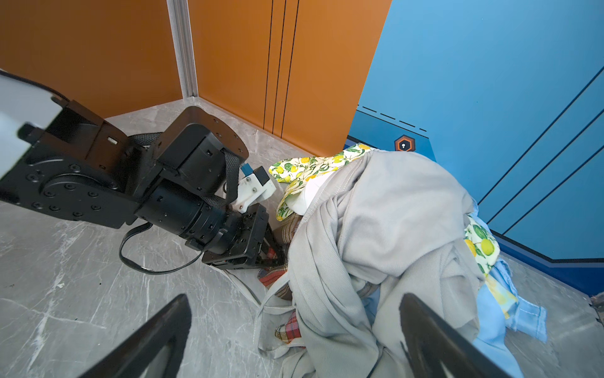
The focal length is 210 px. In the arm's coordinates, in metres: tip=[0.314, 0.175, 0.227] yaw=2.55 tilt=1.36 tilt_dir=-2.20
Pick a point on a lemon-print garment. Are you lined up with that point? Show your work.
Lemon-print garment: pixel (284, 171)
Spot straight below the gripper: below the picture
Error right in the picture: about 0.009 m
Error up in the picture: about 0.342 m
Picture right, in the arm's axes = (cos(yaw), sin(yaw)) = (cos(2.55), sin(2.55)) = (-0.830, 0.558)
Picture up, in the arm's axes = (-sin(yaw), cos(yaw)) = (-0.558, -0.830)
Move = error right * picture right + error up * picture up = 0.009 * (-0.830, 0.558) + 0.342 * (-0.558, -0.830) = (-0.198, -0.279) m
Goal = tip + move = (0.314, 0.175) + (-0.198, -0.279) = (0.116, -0.104) m
Length of the move = sqrt((-0.198)^2 + (-0.279)^2) = 0.342 m
Lined up (within 0.02 m)? 0.342 >= 0.02, so no
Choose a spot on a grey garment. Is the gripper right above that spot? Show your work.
Grey garment: pixel (380, 229)
Spot straight below the gripper: below the picture
Error right in the picture: about 0.100 m
Error up in the picture: about 0.097 m
Picture right, in the arm's axes = (cos(yaw), sin(yaw)) = (cos(2.55), sin(2.55)) = (-0.830, 0.558)
Picture up, in the arm's axes = (-sin(yaw), cos(yaw)) = (-0.558, -0.830)
Move = error right * picture right + error up * picture up = 0.100 * (-0.830, 0.558) + 0.097 * (-0.558, -0.830) = (-0.137, -0.025) m
Goal = tip + move = (0.314, 0.175) + (-0.137, -0.025) = (0.177, 0.150) m
Length of the move = sqrt((-0.137)^2 + (-0.025)^2) = 0.139 m
Lined up (within 0.02 m)? 0.139 >= 0.02, so no
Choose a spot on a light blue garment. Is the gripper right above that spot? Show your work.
Light blue garment: pixel (487, 343)
Spot straight below the gripper: below the picture
Error right in the picture: about 0.277 m
Error up in the picture: about 0.044 m
Picture right, in the arm's axes = (cos(yaw), sin(yaw)) = (cos(2.55), sin(2.55)) = (-0.830, 0.558)
Picture up, in the arm's axes = (-sin(yaw), cos(yaw)) = (-0.558, -0.830)
Move = error right * picture right + error up * picture up = 0.277 * (-0.830, 0.558) + 0.044 * (-0.558, -0.830) = (-0.254, 0.118) m
Goal = tip + move = (0.314, 0.175) + (-0.254, 0.118) = (0.060, 0.293) m
Length of the move = sqrt((-0.254)^2 + 0.118^2) = 0.280 m
Lined up (within 0.02 m)? 0.280 >= 0.02, so no
